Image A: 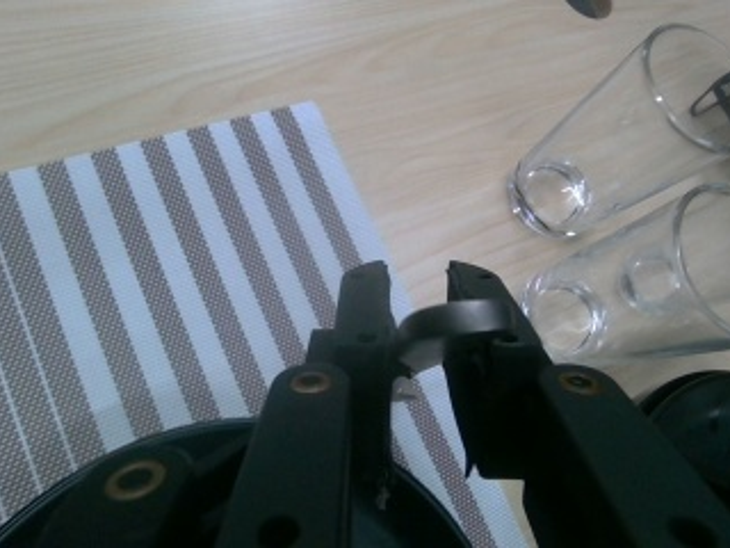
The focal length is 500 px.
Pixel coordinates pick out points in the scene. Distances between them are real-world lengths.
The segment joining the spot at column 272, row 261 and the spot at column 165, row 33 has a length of 0.139 meters.
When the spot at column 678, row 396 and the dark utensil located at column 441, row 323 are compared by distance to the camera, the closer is the dark utensil located at column 441, row 323.
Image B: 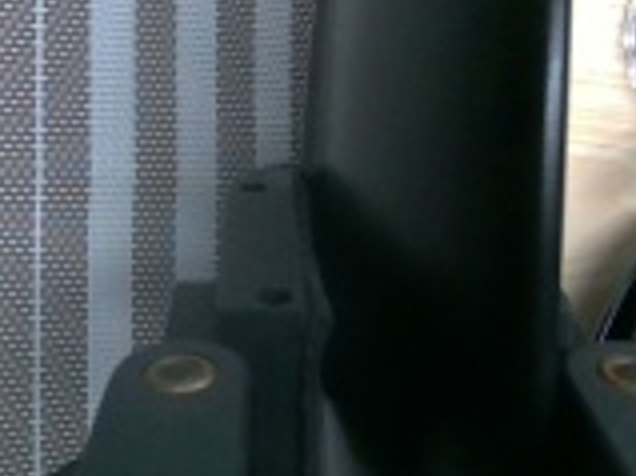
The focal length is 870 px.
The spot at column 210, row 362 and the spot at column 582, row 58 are 0.261 meters apart.
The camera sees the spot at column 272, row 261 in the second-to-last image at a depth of 0.243 meters.
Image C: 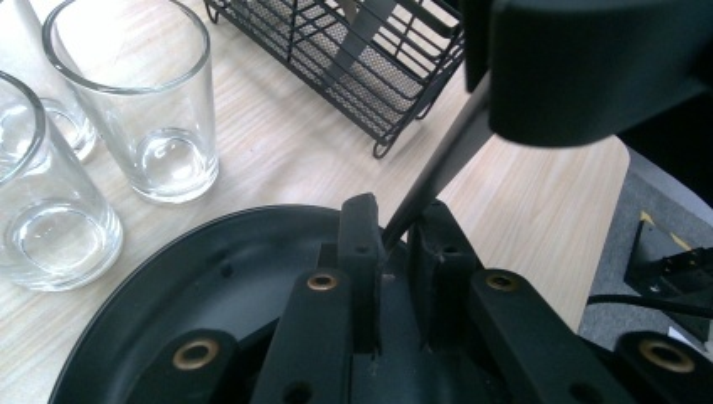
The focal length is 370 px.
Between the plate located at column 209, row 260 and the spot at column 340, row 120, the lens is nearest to the plate located at column 209, row 260.
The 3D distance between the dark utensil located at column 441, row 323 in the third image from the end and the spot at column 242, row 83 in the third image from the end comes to 0.232 meters.
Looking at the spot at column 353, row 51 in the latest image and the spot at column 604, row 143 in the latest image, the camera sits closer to the spot at column 353, row 51 in the latest image.
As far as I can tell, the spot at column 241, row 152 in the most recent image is 0.270 meters from the camera.
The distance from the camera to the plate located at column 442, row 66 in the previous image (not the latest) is 0.078 meters.
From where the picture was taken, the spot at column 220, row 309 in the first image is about 0.229 meters away.
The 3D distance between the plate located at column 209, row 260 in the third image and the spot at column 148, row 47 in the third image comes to 0.118 meters.
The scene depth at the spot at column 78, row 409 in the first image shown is 0.202 meters.
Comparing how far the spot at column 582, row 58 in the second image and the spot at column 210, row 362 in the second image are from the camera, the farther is the spot at column 582, row 58 in the second image.
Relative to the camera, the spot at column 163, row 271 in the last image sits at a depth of 0.190 meters.
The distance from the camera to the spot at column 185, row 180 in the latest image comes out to 0.222 meters.
